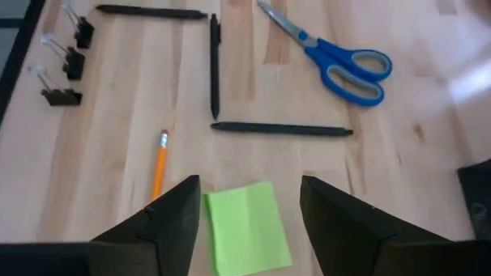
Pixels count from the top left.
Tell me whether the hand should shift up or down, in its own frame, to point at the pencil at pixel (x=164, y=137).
down

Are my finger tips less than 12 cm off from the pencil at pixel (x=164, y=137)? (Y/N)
N

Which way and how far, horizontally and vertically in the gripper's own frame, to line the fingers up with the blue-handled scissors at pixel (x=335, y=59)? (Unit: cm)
10.9 cm to the right, 4.0 cm up

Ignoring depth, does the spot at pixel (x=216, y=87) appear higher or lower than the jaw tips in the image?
higher

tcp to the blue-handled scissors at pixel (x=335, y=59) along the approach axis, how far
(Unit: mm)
221 mm

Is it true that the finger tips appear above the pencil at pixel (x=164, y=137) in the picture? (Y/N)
N

